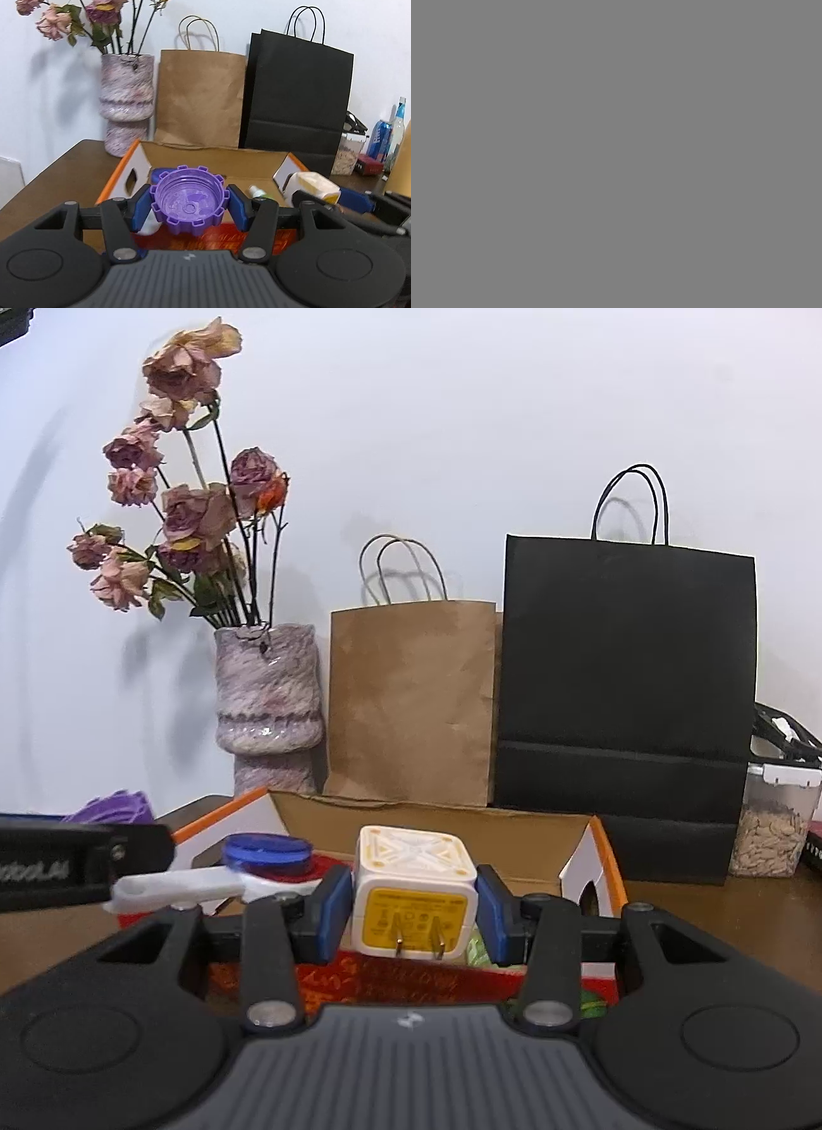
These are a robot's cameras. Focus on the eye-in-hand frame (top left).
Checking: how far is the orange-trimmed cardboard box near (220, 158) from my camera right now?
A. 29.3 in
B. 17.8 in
B. 17.8 in
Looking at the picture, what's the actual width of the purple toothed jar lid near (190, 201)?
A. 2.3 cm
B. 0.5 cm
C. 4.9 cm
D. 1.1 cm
C. 4.9 cm
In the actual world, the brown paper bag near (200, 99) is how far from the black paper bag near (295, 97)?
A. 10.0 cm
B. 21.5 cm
B. 21.5 cm
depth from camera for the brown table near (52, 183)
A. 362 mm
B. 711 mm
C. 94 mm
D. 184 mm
A. 362 mm
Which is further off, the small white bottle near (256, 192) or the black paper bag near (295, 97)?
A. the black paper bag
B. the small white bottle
A. the black paper bag
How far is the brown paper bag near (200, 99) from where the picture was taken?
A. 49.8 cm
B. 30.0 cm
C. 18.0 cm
A. 49.8 cm
